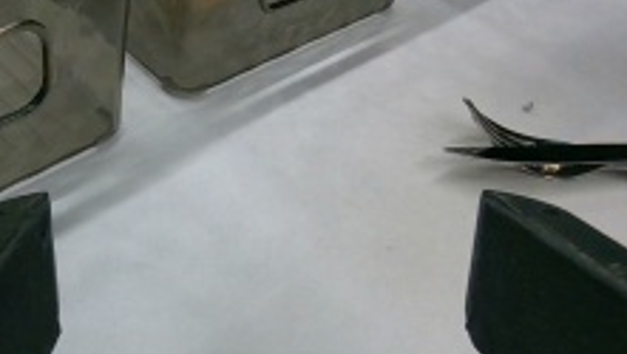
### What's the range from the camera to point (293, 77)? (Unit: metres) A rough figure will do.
about 0.27 m

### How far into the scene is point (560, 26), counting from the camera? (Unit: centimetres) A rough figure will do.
about 37 cm

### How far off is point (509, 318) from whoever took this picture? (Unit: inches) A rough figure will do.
about 4 in

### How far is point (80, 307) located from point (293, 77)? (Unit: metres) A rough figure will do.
about 0.14 m

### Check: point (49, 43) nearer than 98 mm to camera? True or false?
false

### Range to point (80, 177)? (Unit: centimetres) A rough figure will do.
about 20 cm

